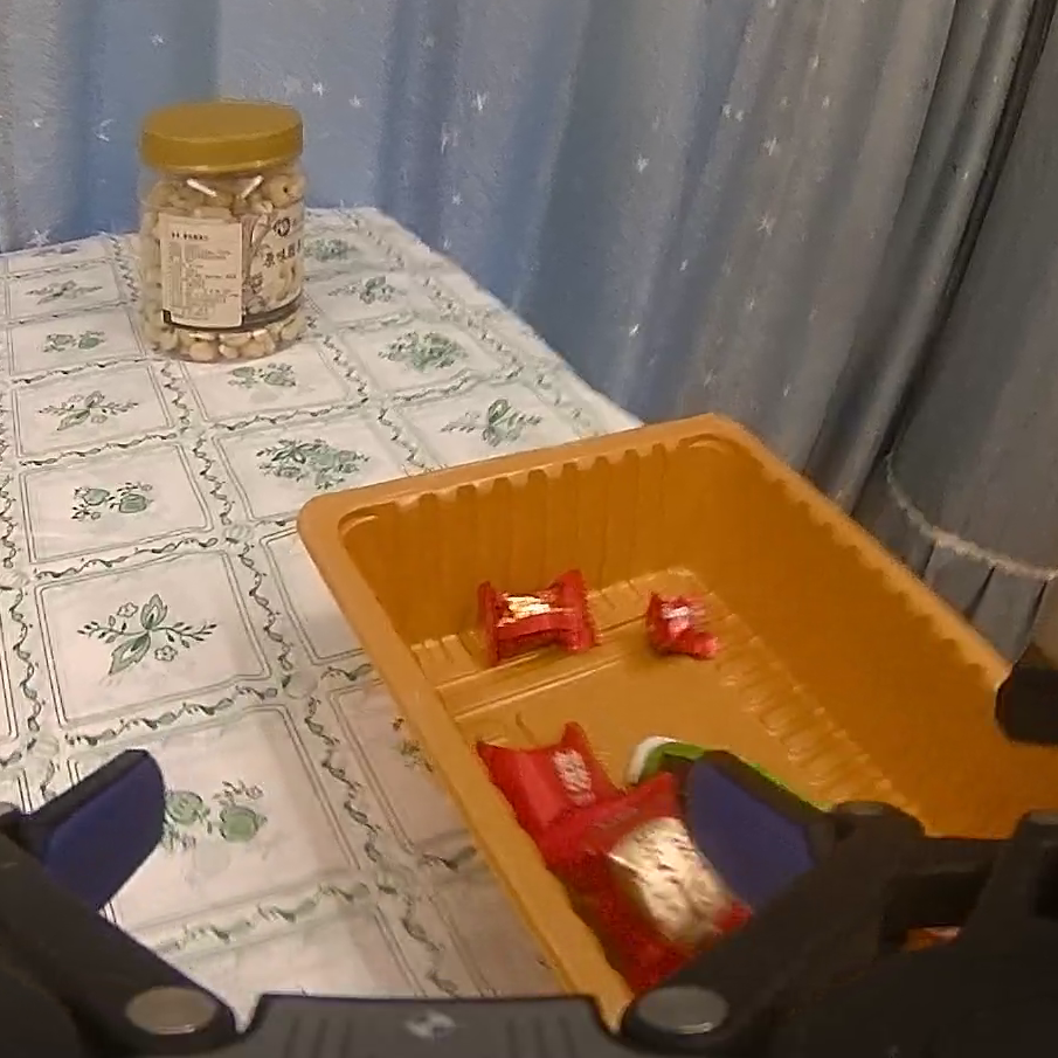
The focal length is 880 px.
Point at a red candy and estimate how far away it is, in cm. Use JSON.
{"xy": [545, 782], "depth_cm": 26.2}
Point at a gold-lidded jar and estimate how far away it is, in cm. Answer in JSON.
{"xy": [220, 207], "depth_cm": 44.3}
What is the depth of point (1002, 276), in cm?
95.3
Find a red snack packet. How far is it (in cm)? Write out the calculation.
Pixel: (552, 614)
Edges: (481, 623), (588, 607)
Size in pixels = sqrt((588 - 481)**2 + (623 - 607)**2) = 108 px
Actual size ~ 4.5 cm
Depth = focal length * actual size / size in pixels = 880 * 4.5 / 108 = 36.7 cm
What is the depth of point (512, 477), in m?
0.337
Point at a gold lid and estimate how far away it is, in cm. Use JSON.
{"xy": [201, 133], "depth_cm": 42.8}
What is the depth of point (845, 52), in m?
0.912
